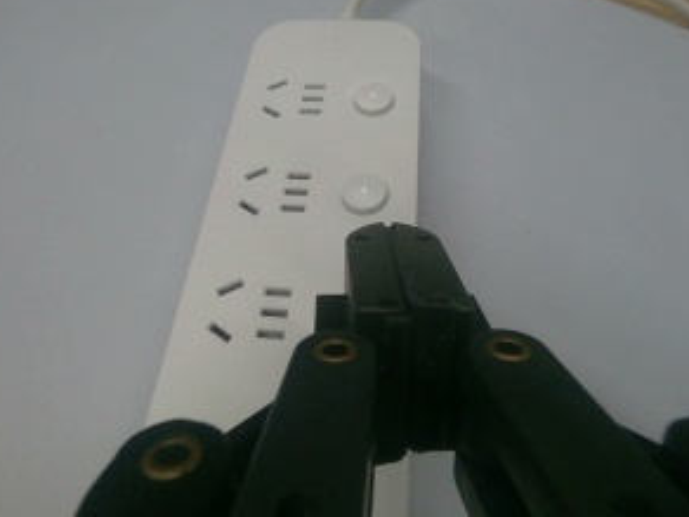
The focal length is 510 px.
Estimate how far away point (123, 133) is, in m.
0.23
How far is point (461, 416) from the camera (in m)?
0.07
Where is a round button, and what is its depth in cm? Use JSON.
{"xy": [364, 194], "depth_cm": 16.2}
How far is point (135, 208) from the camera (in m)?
0.20
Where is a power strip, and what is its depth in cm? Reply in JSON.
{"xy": [305, 187], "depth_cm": 16.8}
